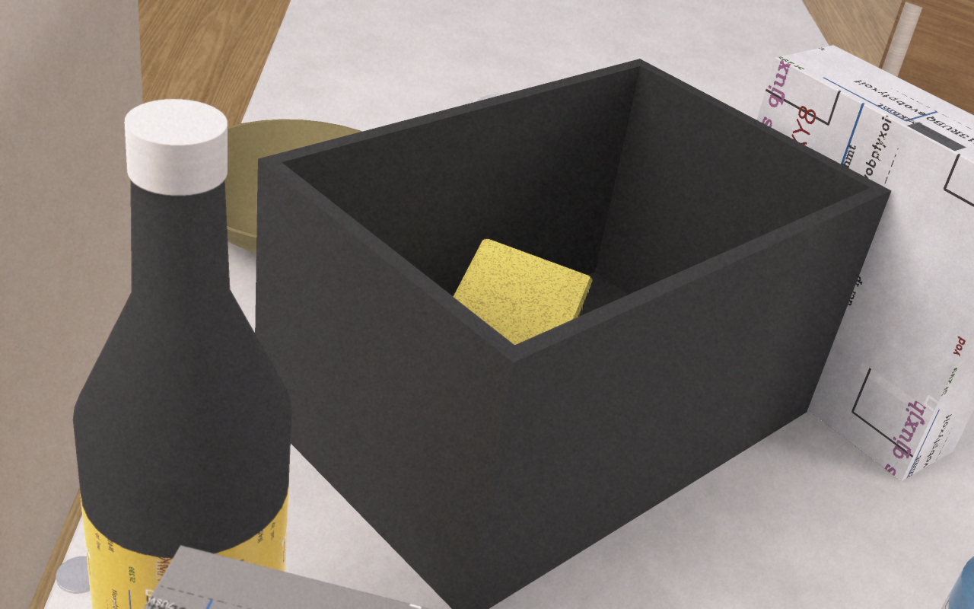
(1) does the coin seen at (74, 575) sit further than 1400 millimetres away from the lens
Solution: no
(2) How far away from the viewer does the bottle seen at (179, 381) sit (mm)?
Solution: 374 millimetres
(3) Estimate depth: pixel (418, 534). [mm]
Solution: 592 millimetres
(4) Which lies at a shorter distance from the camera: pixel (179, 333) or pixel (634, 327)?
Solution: pixel (179, 333)
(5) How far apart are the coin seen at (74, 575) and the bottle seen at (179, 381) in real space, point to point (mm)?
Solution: 251 millimetres
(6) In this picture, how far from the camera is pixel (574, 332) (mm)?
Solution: 509 millimetres
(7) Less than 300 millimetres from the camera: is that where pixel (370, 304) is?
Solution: no
